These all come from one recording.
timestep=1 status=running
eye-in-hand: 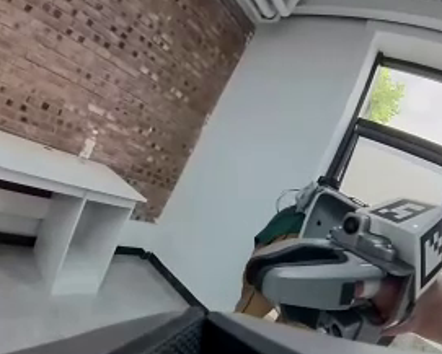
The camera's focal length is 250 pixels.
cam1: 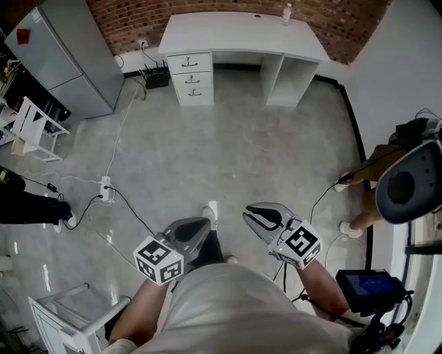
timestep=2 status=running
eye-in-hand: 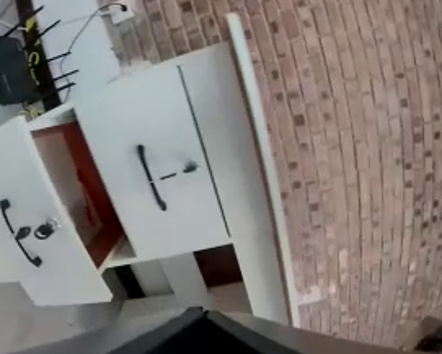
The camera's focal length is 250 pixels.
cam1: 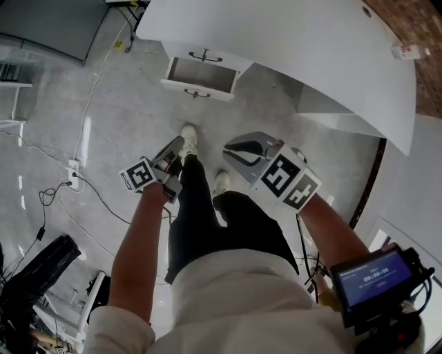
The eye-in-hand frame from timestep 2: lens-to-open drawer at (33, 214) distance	0.29m
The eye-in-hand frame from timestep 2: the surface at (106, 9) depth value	0.81m
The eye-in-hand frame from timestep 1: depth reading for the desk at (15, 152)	0.96m
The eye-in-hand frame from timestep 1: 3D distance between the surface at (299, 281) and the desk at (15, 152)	1.33m
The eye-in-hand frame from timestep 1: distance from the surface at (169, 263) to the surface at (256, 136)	1.39m
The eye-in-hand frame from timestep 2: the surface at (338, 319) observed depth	1.20m
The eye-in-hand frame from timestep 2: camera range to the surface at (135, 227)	0.41m
